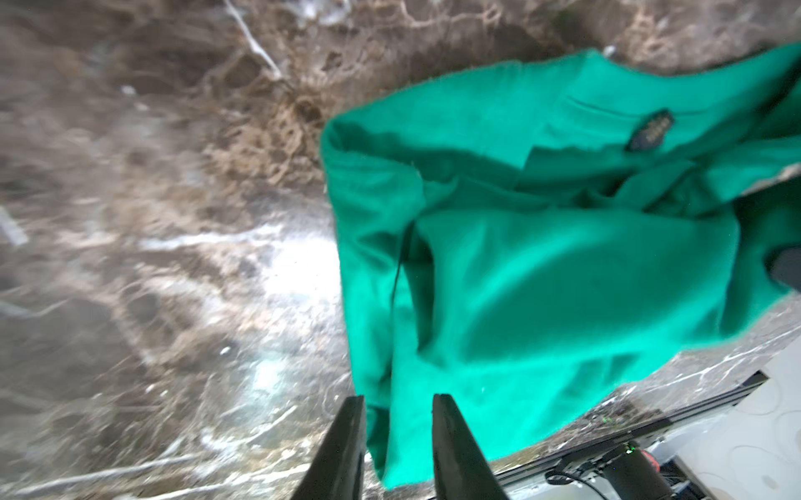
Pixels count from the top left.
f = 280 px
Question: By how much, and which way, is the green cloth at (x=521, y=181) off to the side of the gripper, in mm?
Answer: right: 52 millimetres

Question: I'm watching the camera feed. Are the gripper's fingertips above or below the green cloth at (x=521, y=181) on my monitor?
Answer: below

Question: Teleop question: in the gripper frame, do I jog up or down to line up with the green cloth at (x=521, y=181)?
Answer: up

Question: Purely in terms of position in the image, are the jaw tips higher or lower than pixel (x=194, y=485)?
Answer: higher

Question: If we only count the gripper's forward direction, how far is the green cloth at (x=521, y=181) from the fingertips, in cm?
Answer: ~5.4 centimetres

